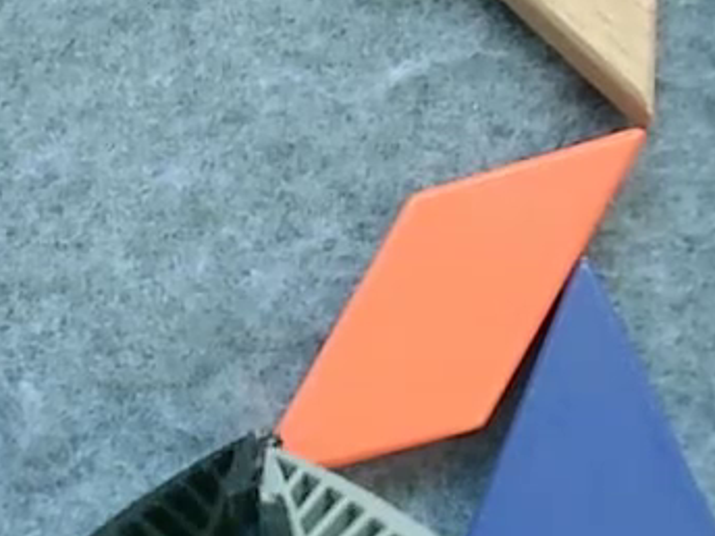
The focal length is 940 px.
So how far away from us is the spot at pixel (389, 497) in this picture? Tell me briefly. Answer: About 5.4 inches.
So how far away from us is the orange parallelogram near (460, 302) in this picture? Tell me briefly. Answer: About 5.2 inches.
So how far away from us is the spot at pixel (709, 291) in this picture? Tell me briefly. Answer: About 5.4 inches.
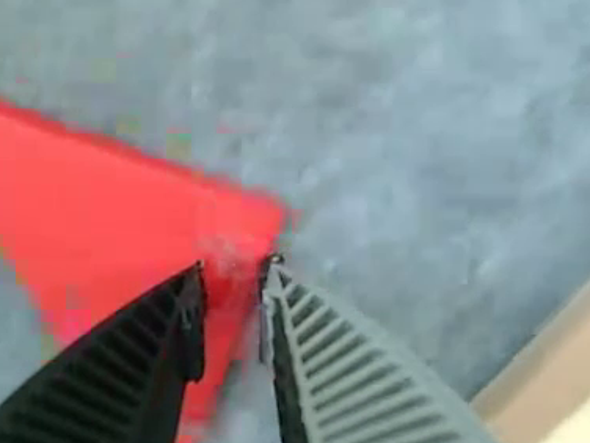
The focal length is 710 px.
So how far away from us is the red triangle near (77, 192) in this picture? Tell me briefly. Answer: About 5.0 inches.
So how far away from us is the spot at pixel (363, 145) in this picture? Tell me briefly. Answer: About 4.9 inches.
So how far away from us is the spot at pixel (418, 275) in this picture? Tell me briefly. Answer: About 5.2 inches.
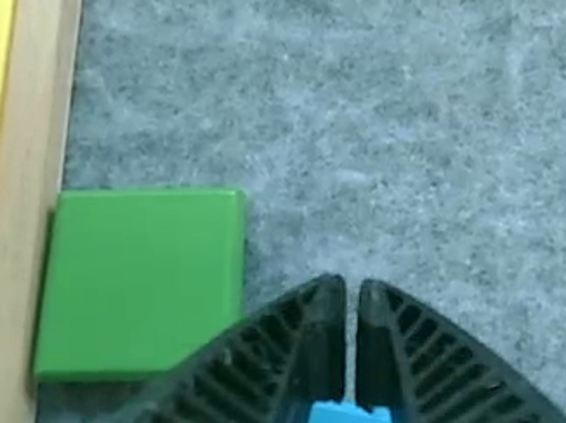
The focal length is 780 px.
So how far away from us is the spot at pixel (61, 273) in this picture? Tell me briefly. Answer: About 6.1 inches.
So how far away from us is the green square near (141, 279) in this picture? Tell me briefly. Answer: About 5.9 inches.
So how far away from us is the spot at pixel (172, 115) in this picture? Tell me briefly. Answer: About 6.6 inches.
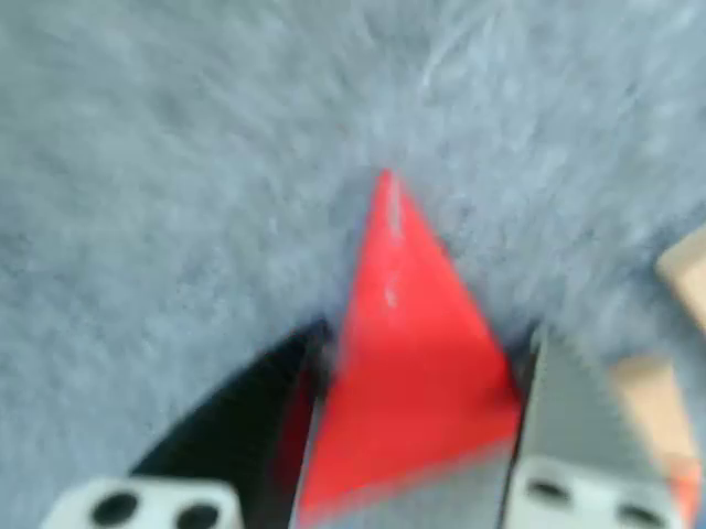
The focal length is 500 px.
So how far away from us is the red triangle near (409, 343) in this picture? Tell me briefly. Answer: About 4.3 inches.
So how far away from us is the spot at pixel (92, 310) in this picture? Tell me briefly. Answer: About 4.4 inches.
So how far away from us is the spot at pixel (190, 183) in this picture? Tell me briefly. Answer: About 3.9 inches.
